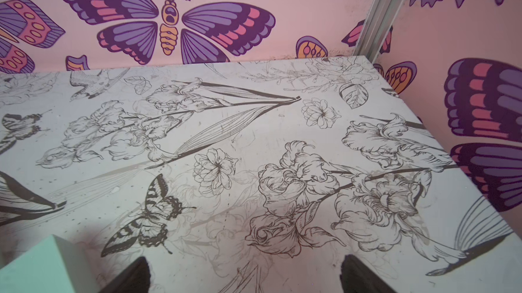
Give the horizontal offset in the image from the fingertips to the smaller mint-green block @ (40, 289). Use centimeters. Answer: Left by 14.4 cm.
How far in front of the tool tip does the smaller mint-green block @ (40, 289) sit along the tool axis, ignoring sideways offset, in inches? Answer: 0.8 in.
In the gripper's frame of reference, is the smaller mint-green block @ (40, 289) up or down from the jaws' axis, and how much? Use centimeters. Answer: Down by 5.2 cm.
